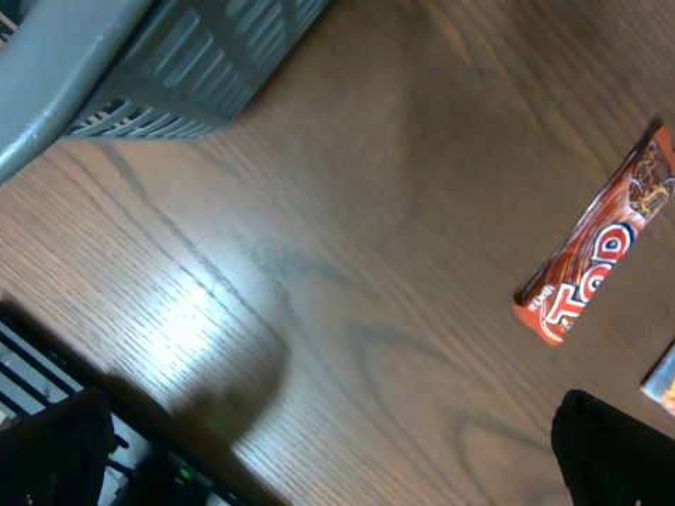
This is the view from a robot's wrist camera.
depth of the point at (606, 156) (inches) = 14.3
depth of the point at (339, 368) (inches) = 15.1
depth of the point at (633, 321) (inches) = 14.9
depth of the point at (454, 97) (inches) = 14.1
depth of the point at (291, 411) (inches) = 15.2
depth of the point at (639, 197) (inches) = 13.7
